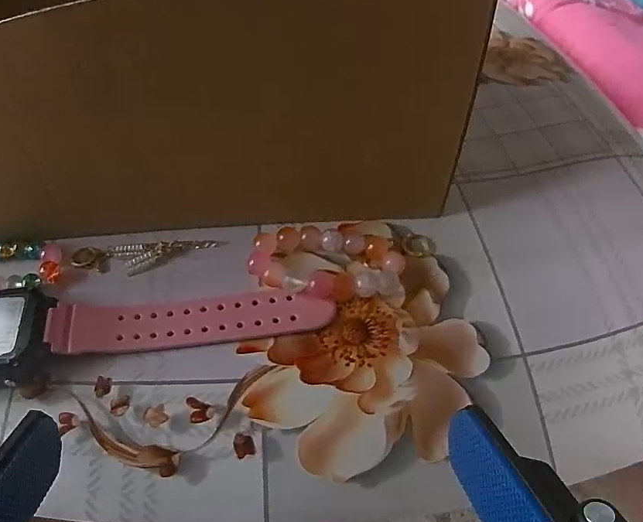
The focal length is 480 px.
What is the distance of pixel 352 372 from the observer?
0.536ft

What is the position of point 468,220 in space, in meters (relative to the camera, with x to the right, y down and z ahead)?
(0.068, -0.019, 0.212)

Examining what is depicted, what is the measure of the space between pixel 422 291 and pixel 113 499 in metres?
0.14

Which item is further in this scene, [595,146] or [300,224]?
[595,146]

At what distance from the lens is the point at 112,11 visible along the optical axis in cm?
12.0

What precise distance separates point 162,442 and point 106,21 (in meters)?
0.14

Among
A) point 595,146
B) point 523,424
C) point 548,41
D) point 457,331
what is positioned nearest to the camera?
point 523,424

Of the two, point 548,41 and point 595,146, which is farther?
point 548,41

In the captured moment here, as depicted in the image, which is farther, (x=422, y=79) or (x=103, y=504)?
(x=422, y=79)

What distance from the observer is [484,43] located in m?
0.14

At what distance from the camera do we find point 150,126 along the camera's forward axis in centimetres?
15.7

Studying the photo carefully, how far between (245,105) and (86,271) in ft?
0.33

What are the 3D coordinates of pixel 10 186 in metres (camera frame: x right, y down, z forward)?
(-0.130, -0.033, 0.168)

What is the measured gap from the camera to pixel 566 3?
37.1cm

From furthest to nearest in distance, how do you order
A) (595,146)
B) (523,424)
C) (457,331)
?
(595,146) > (457,331) > (523,424)

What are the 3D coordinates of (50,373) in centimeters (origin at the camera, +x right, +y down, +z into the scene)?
(-10.1, 4.2, 15.5)

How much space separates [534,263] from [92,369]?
0.608ft

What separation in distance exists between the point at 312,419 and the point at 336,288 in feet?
0.17

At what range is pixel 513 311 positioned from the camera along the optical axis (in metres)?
0.18

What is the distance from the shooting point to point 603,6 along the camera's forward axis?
37.8 centimetres

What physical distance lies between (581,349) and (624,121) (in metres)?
0.18

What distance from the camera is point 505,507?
0.08 m

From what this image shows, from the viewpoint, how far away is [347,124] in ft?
0.55
